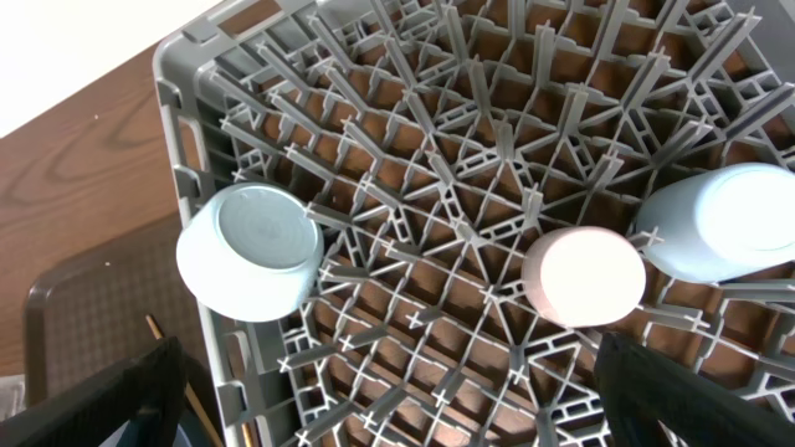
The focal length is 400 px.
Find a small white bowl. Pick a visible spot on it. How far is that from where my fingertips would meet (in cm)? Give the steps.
Where the fingertips would meet: pixel (392, 369), depth ≈ 9.5 cm
Small white bowl: pixel (250, 246), depth ≈ 29.6 cm
Forward = object depth - fingertip depth = 29.6 - 9.5 = 20.1 cm
Right of the fingertips ≈ -10.5 cm
Down from the fingertips ≈ -1.6 cm
Straight-line distance = sqrt(forward^2 + right^2 + down^2) = sqrt(20.1^2 + (-10.5)^2 + (-1.6)^2) = 22.7 cm
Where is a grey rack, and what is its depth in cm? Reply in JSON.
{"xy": [417, 379], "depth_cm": 35.5}
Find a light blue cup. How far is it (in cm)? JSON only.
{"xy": [722, 215], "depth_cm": 22.0}
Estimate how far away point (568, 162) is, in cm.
34.3
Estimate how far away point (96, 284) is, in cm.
48.5
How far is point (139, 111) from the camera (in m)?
0.513
